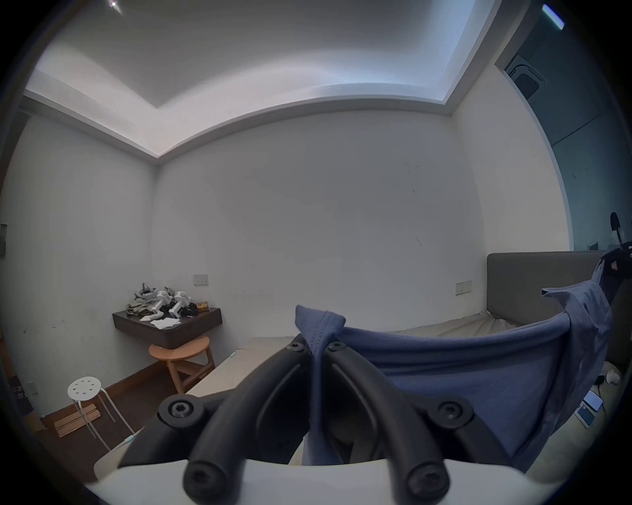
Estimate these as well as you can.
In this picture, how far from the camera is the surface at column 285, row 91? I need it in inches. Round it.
51 in or so.
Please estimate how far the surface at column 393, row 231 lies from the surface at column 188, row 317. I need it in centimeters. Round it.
About 163 cm, straight-line.
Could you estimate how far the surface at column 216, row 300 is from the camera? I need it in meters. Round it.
Somewhere near 1.43 m.
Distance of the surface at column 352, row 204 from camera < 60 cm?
No.
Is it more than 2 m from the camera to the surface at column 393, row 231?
No.
